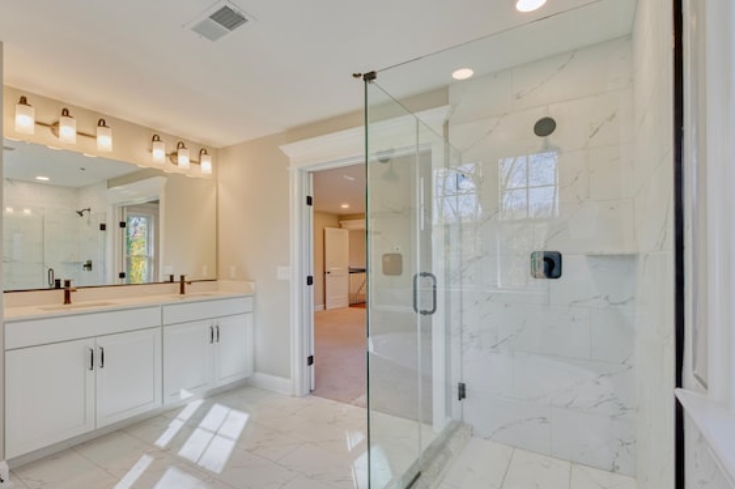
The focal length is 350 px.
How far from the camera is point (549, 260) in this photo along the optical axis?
2201mm

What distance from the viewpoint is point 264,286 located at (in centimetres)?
341

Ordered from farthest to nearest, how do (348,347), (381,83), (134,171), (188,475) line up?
(348,347) > (134,171) > (381,83) > (188,475)

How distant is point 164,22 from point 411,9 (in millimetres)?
1251

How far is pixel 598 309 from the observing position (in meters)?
2.07

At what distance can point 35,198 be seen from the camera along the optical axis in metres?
2.42

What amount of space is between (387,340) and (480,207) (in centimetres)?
110

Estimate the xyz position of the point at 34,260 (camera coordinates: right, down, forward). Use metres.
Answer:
(-2.38, 0.12, 2.38)

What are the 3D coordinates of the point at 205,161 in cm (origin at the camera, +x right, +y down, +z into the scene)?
(-168, -85, 360)

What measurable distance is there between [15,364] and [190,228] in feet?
5.93

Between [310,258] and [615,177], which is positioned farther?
[310,258]

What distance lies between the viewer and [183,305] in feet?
9.38

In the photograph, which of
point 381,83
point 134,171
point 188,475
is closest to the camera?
point 188,475

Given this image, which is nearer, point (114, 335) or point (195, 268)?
point (114, 335)

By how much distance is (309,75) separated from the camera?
237 centimetres

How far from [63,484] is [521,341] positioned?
2.76 metres

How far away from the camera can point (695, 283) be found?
898 mm

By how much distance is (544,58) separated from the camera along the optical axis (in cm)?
224

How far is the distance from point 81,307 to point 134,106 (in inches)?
61.4

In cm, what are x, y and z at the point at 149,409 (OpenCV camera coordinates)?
(-167, 127, 256)

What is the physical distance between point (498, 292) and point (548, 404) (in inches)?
28.5

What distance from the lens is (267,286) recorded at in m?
3.39

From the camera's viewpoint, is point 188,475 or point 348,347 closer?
point 188,475
